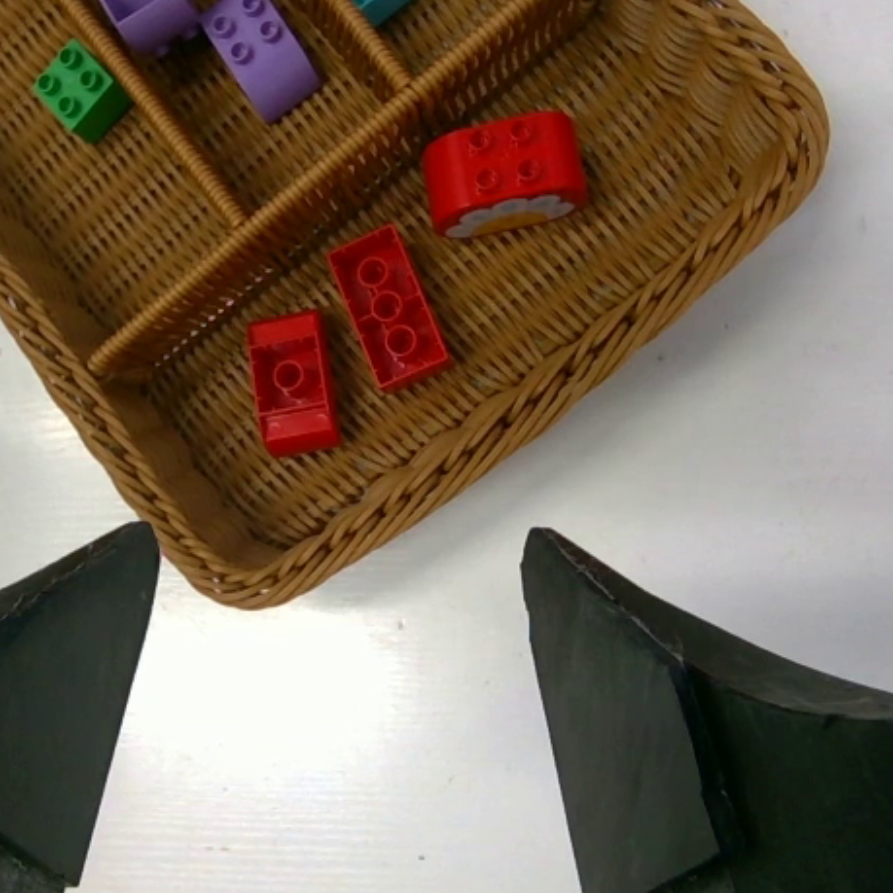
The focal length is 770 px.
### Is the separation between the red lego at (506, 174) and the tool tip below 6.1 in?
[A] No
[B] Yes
[A]

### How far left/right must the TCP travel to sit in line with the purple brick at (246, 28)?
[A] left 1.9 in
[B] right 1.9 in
[A]

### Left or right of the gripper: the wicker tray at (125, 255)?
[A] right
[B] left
[B]

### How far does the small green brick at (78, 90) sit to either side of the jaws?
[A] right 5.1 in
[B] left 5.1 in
[B]

